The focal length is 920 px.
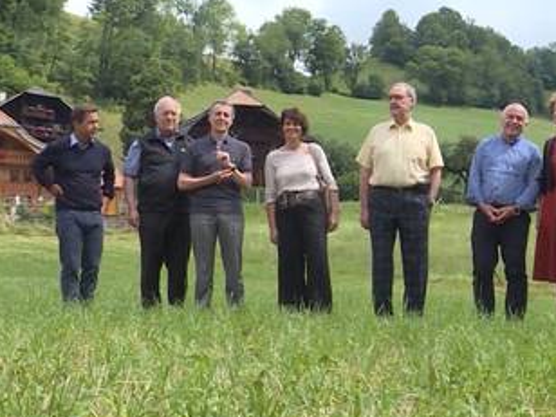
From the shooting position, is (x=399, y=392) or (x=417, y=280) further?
(x=417, y=280)

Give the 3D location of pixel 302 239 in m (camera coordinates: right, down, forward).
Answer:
(0.22, 0.28, 8.30)

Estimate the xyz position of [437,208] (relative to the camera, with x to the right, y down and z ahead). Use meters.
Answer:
(10.21, 0.00, 58.23)

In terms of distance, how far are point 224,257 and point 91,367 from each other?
496 cm

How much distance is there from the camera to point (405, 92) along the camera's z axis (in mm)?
8117

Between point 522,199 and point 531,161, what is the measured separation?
382mm

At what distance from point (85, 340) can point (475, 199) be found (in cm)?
444

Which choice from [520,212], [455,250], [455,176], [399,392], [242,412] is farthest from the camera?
[455,176]

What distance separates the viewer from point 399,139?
8065 millimetres

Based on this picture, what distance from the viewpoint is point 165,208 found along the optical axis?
856 centimetres

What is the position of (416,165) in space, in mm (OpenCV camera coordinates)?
(1215, -381, 8022)

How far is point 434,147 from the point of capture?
819 cm

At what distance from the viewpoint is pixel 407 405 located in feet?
9.92

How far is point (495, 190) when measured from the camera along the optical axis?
797cm

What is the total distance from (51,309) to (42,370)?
354cm

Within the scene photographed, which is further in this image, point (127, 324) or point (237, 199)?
point (237, 199)

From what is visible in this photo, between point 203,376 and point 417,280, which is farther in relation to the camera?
point 417,280

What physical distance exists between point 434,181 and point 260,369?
4918mm

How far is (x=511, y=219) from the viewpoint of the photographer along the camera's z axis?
793 centimetres

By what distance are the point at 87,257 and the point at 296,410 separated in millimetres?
6690

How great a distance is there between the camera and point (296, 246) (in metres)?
8.32

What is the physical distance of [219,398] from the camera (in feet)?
9.33

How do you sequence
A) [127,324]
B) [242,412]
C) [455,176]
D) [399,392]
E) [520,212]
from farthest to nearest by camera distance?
1. [455,176]
2. [520,212]
3. [127,324]
4. [399,392]
5. [242,412]
